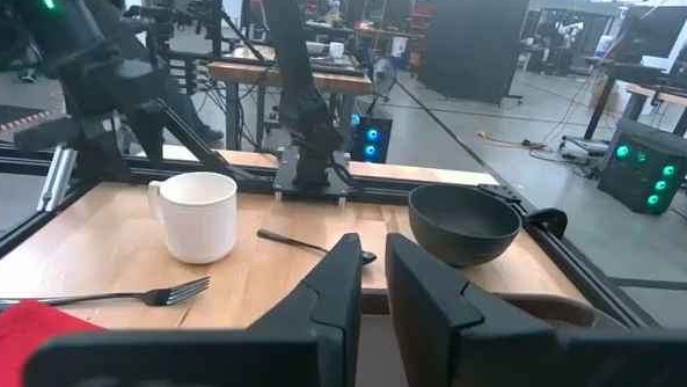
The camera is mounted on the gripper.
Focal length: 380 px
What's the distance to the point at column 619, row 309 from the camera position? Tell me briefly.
0.44 m from the camera.
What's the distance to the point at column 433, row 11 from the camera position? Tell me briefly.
4.53 m from the camera.
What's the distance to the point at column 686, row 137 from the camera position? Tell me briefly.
2.98 m from the camera.
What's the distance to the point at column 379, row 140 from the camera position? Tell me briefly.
2.61 m from the camera.
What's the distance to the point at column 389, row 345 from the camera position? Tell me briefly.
0.37 m from the camera.
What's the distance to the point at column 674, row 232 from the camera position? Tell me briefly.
2.54 m from the camera.
